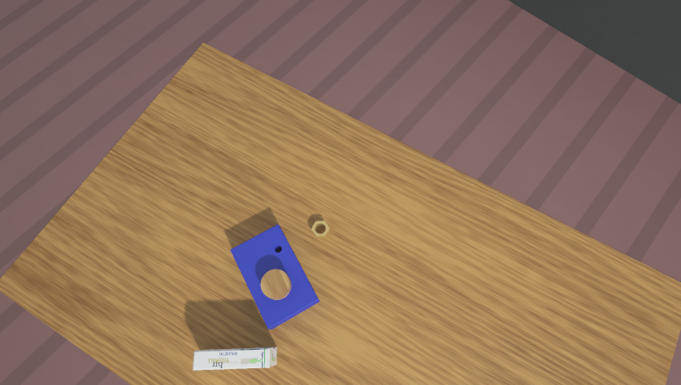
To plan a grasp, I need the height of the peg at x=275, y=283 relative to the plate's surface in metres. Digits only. 0.011
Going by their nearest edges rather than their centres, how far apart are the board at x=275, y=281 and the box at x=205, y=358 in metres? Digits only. 0.013
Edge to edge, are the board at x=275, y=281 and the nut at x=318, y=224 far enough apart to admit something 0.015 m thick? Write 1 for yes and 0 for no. 1
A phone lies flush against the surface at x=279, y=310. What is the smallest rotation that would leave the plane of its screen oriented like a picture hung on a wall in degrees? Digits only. 90
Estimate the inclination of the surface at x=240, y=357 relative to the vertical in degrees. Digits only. 90
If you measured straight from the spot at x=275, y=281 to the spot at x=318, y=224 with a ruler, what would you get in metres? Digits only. 0.061
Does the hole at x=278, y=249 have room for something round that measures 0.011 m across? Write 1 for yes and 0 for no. 0
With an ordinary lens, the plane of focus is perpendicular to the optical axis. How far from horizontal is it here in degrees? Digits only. 20
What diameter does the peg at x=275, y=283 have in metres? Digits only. 0.021
